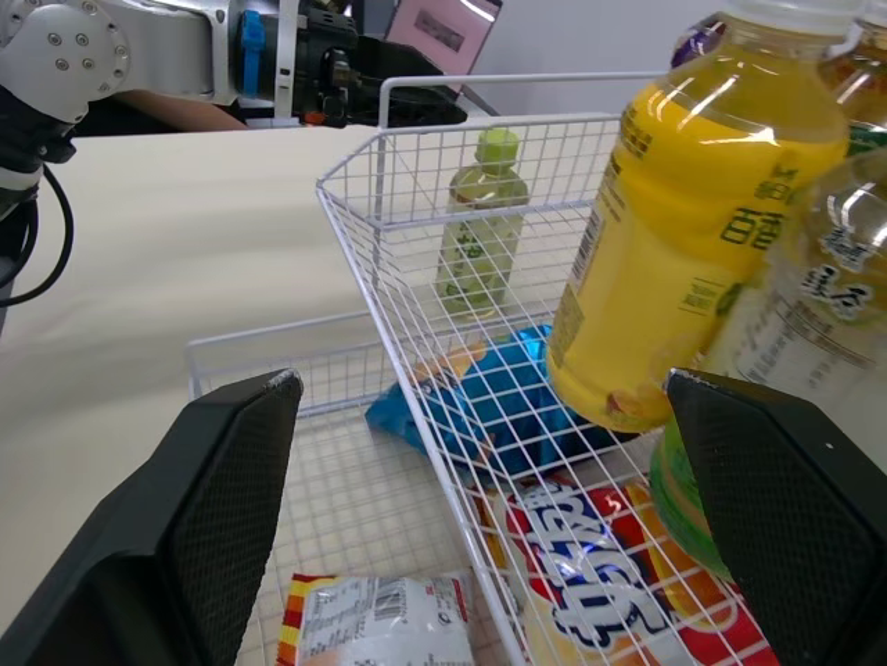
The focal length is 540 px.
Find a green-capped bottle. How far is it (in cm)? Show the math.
Pixel: (478, 249)
Edge pixels: (471, 314), (498, 128)
Apparent size = √((498 − 471)² + (314 − 128)²) = 188 px
True size ≈ 14.8 cm
Depth = focal length × true size ÷ apparent size = 540 × 14.8 ÷ 188 = 42.5 cm
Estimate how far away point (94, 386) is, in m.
0.363
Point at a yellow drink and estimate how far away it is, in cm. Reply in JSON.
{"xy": [722, 139], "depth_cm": 13.5}
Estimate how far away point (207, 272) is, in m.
0.458
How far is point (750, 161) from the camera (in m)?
0.133
